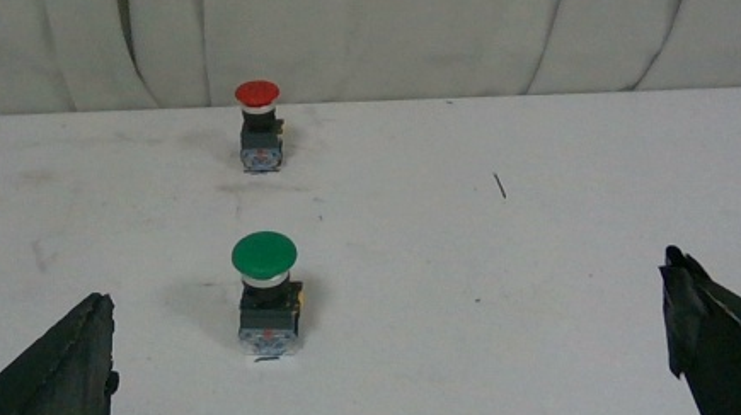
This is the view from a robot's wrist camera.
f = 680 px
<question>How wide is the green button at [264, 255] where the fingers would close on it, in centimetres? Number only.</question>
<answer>3.6</answer>
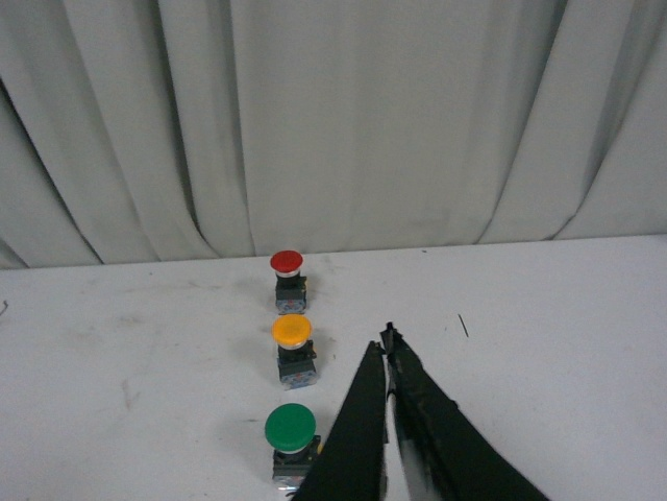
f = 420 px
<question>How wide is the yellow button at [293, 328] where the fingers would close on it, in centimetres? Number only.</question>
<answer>3.6</answer>
